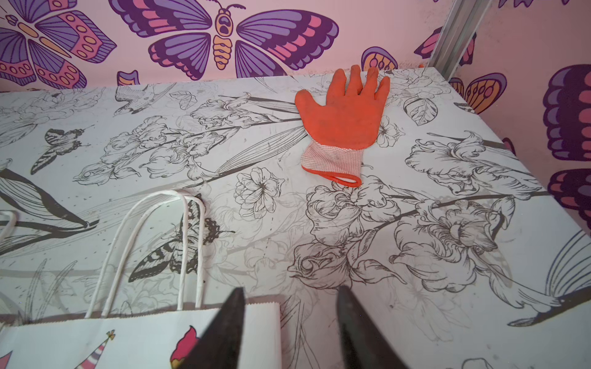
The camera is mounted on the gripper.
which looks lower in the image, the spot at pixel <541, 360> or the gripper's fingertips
The spot at pixel <541, 360> is lower in the image.
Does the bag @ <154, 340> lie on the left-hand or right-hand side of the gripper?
For alignment with the bag @ <154, 340>, the direction of travel is left.
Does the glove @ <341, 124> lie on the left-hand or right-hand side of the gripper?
For alignment with the glove @ <341, 124>, the direction of travel is right.
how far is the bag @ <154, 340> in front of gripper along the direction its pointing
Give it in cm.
The axial distance from the jaws to the bag @ <154, 340> is 2 centimetres.
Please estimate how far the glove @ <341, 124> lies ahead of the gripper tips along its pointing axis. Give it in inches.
The approach depth from the fingertips to the glove @ <341, 124> is about 8 inches.
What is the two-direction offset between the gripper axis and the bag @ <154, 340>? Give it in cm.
Aligning the claw with the bag @ <154, 340> in the gripper's frame takes 10 centimetres left and 7 centimetres down.
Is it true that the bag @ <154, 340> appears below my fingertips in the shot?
Yes.
